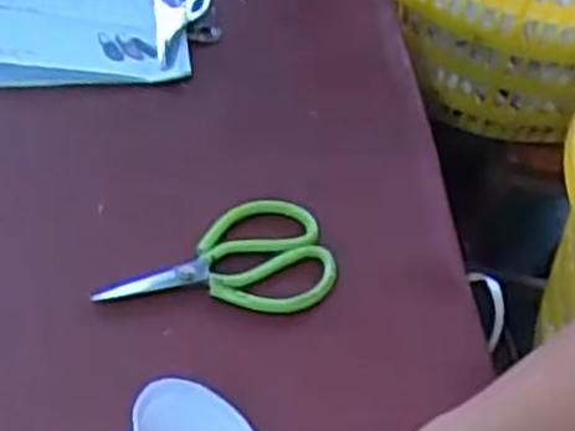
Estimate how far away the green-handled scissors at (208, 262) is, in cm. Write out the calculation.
Edges: (102, 290), (319, 302)
Real size across the line of sight ≈ 17.4 cm
Size in the image = √((319 − 102)² + (302 − 290)²) = 217 px
Focal length ≈ 910 px
Depth = focal length × real size ÷ size in the image = 910 × 17.4 ÷ 217 = 73.0 cm
